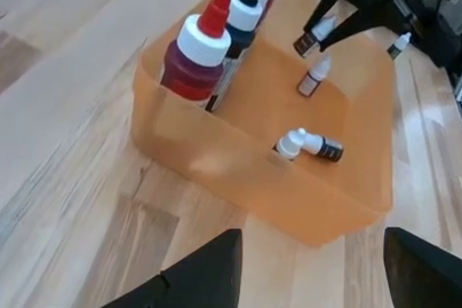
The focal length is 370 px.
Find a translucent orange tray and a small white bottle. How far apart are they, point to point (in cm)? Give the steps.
Translucent orange tray: at (319, 197), depth ≈ 24.0 cm
Small white bottle: at (317, 74), depth ≈ 38.5 cm
Offset across the image ≈ 12.2 cm
Depth offset = 38.5 - 24.0 = 14.5 cm
Total distance = sqrt(offset across the image^2 + depth offset^2) = sqrt(12.2^2 + 14.5^2) = 18.9 cm
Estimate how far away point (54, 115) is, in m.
0.24
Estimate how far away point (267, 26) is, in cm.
42.3
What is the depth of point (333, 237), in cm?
26.9
